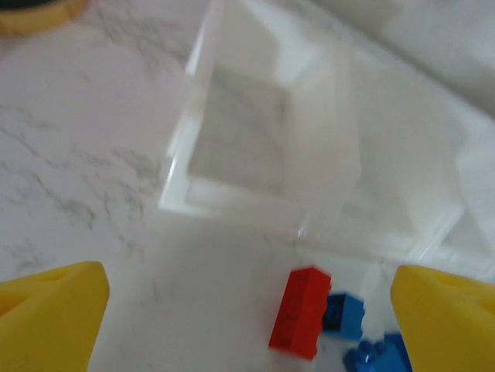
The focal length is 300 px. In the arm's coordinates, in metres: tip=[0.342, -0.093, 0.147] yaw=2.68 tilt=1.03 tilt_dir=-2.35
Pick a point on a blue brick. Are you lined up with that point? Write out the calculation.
Blue brick: pixel (344, 316)
Where the gripper would land if lowered straight down: (159, 302)
Error right in the picture: about 0.133 m
Error up in the picture: about -0.007 m
Picture right, in the arm's axes = (cos(yaw), sin(yaw)) = (cos(2.68), sin(2.68)) = (-0.895, 0.445)
Picture up, in the arm's axes = (-sin(yaw), cos(yaw)) = (-0.445, -0.895)
Move = error right * picture right + error up * picture up = 0.133 * (-0.895, 0.445) + (-0.007) * (-0.445, -0.895) = (-0.116, 0.065) m
Goal = tip + move = (0.342, -0.093) + (-0.116, 0.065) = (0.226, -0.028) m
Length of the move = sqrt((-0.116)^2 + 0.065^2) = 0.133 m
Lined up (within 0.02 m)? 0.133 >= 0.02, so no
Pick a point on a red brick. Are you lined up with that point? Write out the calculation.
Red brick: pixel (302, 313)
Where the gripper would land if lowered straight down: (159, 302)
Error right in the picture: about 0.095 m
Error up in the picture: about -0.005 m
Picture right, in the arm's axes = (cos(yaw), sin(yaw)) = (cos(2.68), sin(2.68)) = (-0.895, 0.445)
Picture up, in the arm's axes = (-sin(yaw), cos(yaw)) = (-0.445, -0.895)
Move = error right * picture right + error up * picture up = 0.095 * (-0.895, 0.445) + (-0.005) * (-0.445, -0.895) = (-0.083, 0.047) m
Goal = tip + move = (0.342, -0.093) + (-0.083, 0.047) = (0.259, -0.046) m
Length of the move = sqrt((-0.083)^2 + 0.047^2) = 0.095 m
Lined up (within 0.02 m)? 0.095 >= 0.02, so no
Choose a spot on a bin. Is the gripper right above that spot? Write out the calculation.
Bin: pixel (263, 147)
Where the gripper would land if lowered straight down: (159, 302)
Error right in the picture: about 0.079 m
Error up in the picture: about 0.143 m
Picture right, in the arm's axes = (cos(yaw), sin(yaw)) = (cos(2.68), sin(2.68)) = (-0.895, 0.445)
Picture up, in the arm's axes = (-sin(yaw), cos(yaw)) = (-0.445, -0.895)
Move = error right * picture right + error up * picture up = 0.079 * (-0.895, 0.445) + 0.143 * (-0.445, -0.895) = (-0.134, -0.093) m
Goal = tip + move = (0.342, -0.093) + (-0.134, -0.093) = (0.208, -0.186) m
Length of the move = sqrt((-0.134)^2 + (-0.093)^2) = 0.163 m
Lined up (within 0.02 m)? 0.163 >= 0.02, so no
